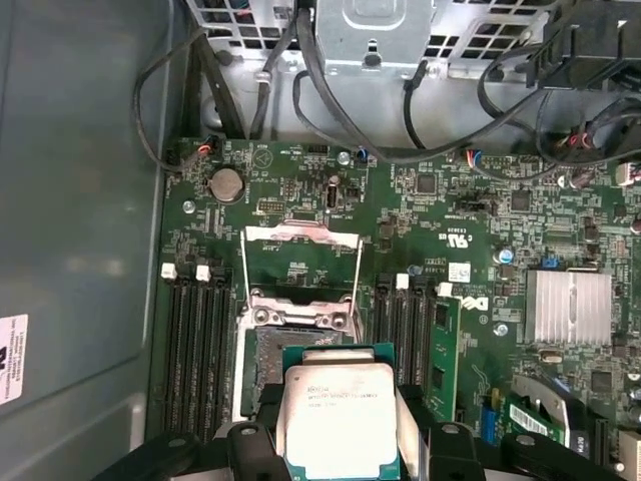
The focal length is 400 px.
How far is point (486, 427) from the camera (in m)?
0.230
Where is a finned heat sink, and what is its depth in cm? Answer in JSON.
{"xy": [568, 306], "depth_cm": 22.7}
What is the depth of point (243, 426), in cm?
11.2
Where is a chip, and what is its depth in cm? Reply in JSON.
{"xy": [336, 402], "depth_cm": 15.2}
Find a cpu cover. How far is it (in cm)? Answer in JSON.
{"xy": [300, 235], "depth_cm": 24.4}
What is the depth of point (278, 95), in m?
0.266
